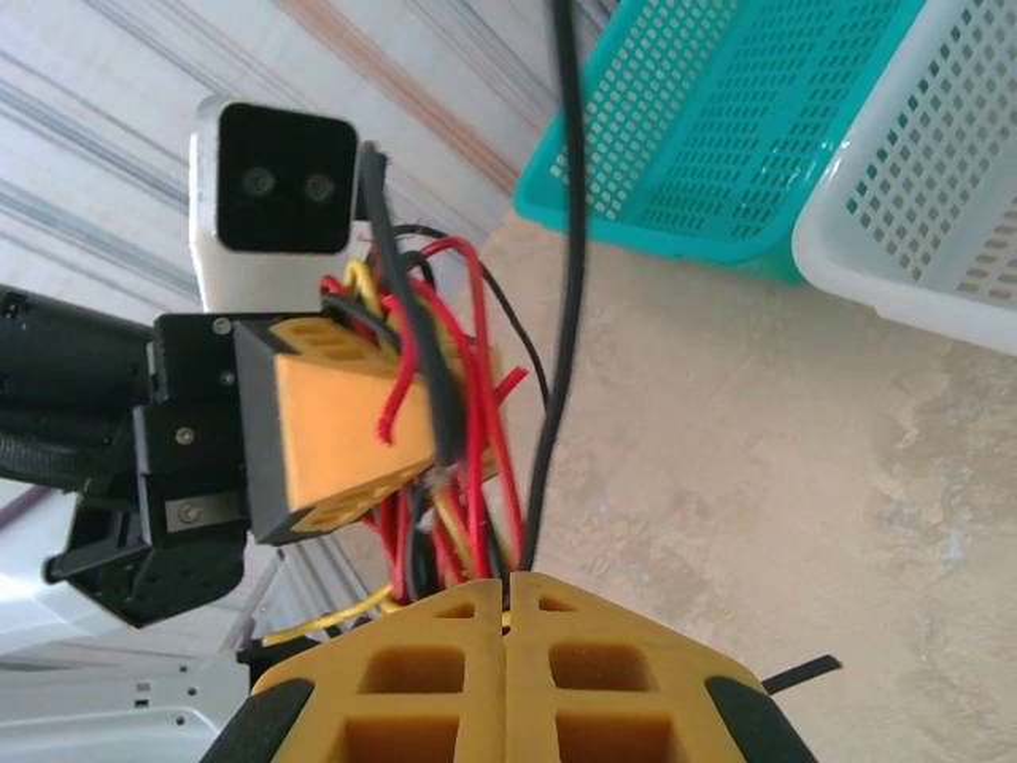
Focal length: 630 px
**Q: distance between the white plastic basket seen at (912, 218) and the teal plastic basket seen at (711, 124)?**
244mm

